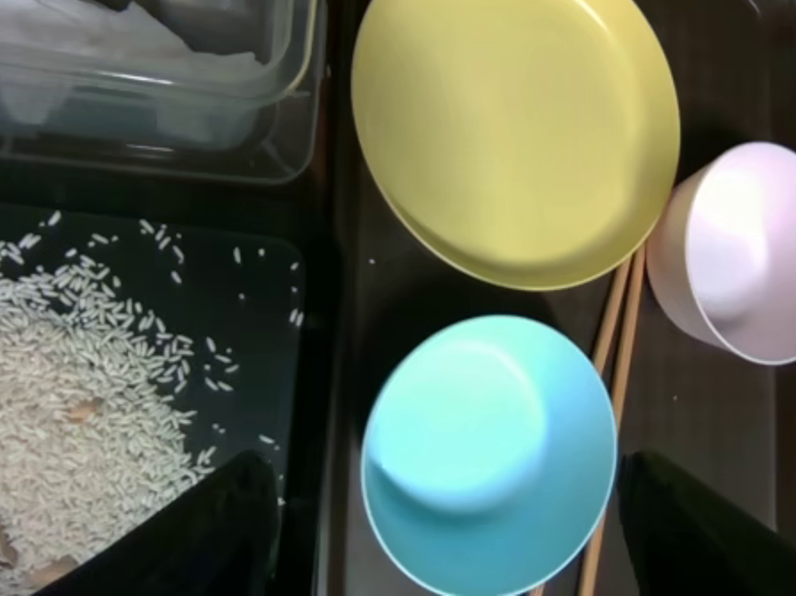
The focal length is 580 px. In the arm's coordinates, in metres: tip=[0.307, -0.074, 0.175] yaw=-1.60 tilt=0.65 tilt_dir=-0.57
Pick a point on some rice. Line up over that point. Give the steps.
Rice: pixel (34, 347)
Spot straight below the gripper: (293, 381)
Gap right in the picture ≈ -0.101 m
Gap up in the picture ≈ 0.015 m
Picture right, in the arm's axes = (cos(yaw), sin(yaw)) = (cos(-1.60), sin(-1.60)) = (-0.029, -1.000)
Picture up, in the arm's axes = (-sin(yaw), cos(yaw)) = (1.000, -0.029)
Move = gap right × picture right + gap up × picture up = -0.101 × (-0.029, -1.000) + 0.015 × (1.000, -0.029) = (0.018, 0.101) m
Target = tip + move = (0.307, -0.074) + (0.018, 0.101) = (0.325, 0.027) m
Length of the move = √(0.018² + 0.101²) = 0.103 m
Already lined up (within 0.02 m)? 0.103 ≥ 0.02, so no
